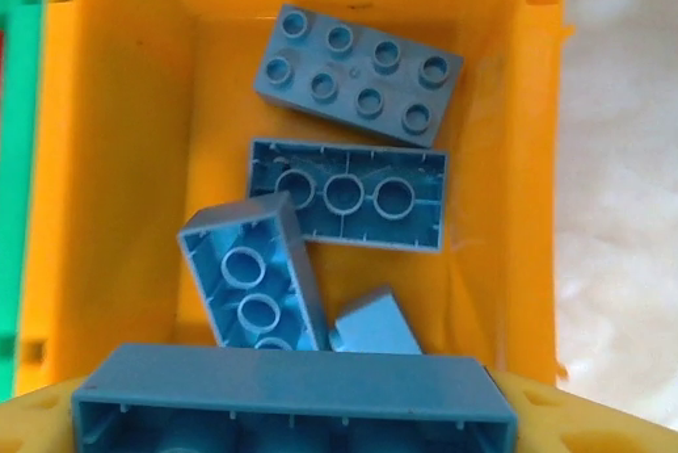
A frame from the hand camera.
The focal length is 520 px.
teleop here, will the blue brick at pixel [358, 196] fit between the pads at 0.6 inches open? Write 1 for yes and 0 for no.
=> 0
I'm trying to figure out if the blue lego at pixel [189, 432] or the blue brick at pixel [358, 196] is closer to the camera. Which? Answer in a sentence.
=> The blue lego is nearer the lens.
